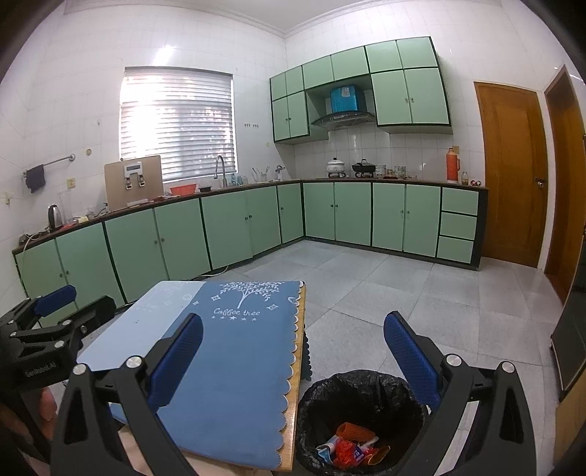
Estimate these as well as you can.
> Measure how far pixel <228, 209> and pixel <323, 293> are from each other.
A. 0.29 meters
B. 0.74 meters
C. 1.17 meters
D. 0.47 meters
C. 1.17 meters
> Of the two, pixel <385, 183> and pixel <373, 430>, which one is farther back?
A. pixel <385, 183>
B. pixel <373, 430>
A. pixel <385, 183>
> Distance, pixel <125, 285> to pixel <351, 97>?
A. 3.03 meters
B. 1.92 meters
A. 3.03 meters
